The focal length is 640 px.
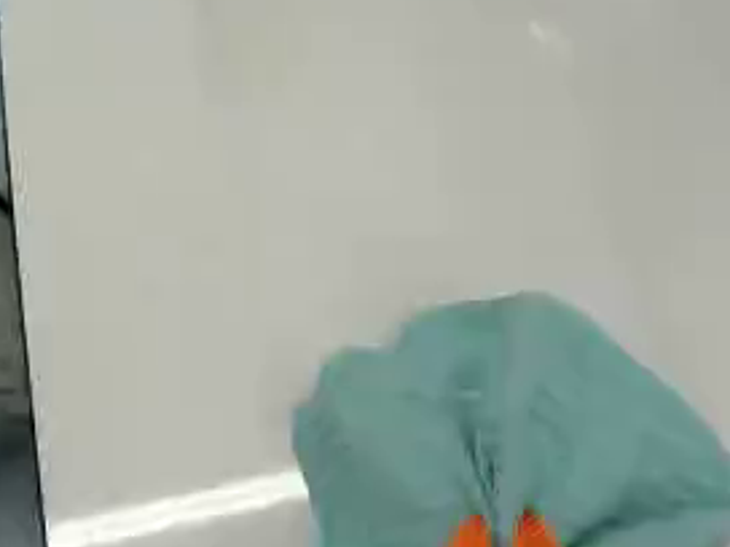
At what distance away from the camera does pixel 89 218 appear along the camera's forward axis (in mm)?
370

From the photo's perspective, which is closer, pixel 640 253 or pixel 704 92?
pixel 640 253

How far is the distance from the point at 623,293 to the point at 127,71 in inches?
11.30

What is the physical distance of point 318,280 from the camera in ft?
1.094

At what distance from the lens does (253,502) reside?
289mm

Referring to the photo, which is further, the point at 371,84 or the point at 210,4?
the point at 210,4

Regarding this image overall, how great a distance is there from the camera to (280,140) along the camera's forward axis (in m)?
0.373

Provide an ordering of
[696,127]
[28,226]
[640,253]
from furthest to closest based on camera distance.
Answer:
[28,226], [696,127], [640,253]

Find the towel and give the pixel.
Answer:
(548, 392)

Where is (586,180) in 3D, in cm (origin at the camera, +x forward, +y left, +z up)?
(33.3, -11.3, 4.8)

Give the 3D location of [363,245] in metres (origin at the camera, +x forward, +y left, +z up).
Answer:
(0.338, 0.000, 0.012)

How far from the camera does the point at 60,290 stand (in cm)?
35.4

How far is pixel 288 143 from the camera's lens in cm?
37.1

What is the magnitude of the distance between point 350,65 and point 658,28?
0.556 feet

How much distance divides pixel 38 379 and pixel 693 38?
14.86 inches

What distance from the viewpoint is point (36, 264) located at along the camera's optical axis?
1.191 feet

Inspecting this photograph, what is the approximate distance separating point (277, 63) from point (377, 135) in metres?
0.070

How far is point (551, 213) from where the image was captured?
0.328m
